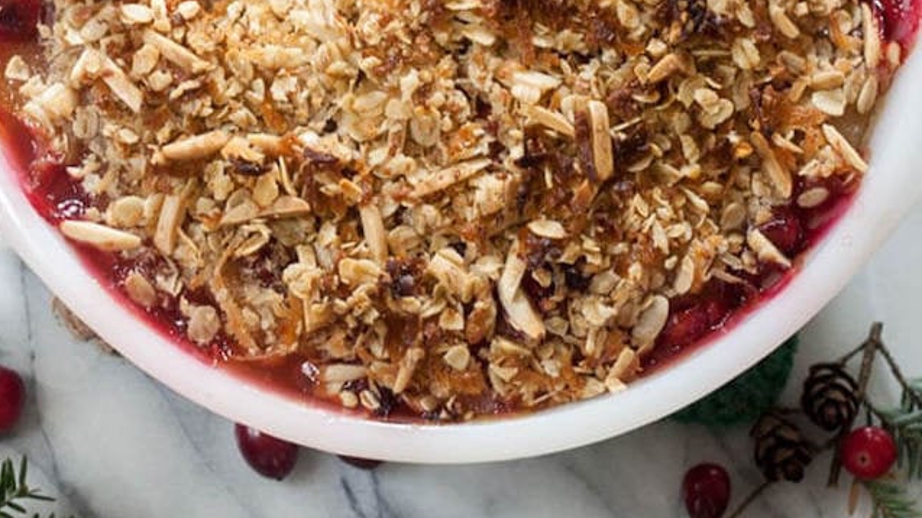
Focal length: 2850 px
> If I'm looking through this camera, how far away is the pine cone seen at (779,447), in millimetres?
Approx. 700mm
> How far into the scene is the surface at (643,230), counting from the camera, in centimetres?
Approx. 61.7cm
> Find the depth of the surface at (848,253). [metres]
Approx. 0.633m
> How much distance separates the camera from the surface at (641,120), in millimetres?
Approx. 616mm
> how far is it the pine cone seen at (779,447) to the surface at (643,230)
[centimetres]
Approx. 11.1cm
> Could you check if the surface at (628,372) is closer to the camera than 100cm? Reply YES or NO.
YES
